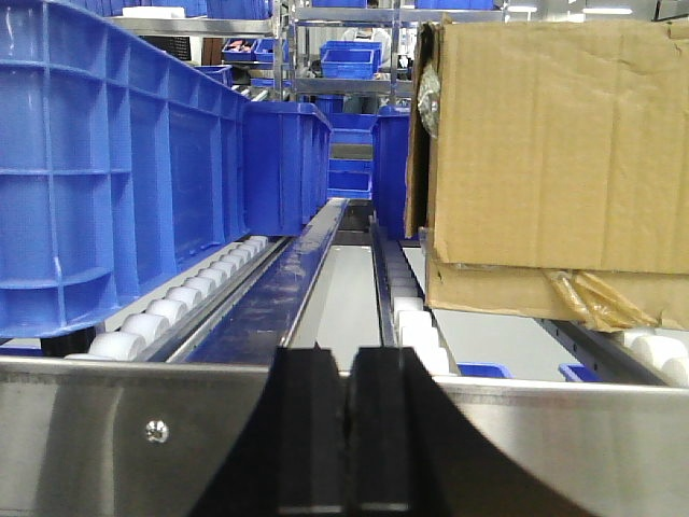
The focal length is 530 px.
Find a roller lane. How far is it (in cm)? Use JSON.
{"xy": [184, 296], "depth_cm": 38.3}
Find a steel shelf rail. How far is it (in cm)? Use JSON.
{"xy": [109, 432], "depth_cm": 21.3}
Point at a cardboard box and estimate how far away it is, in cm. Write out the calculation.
Position in the image: (549, 151)
Edges: (552, 23), (552, 318)
Apparent size = 318 - 23 = 295 px
Real size ≈ 19.6 cm
Depth = focal length * real size / apparent size = 530 * 19.6 / 295 = 35.2 cm
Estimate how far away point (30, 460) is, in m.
0.21
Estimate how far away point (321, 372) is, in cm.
9.9
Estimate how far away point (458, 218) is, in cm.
35.5
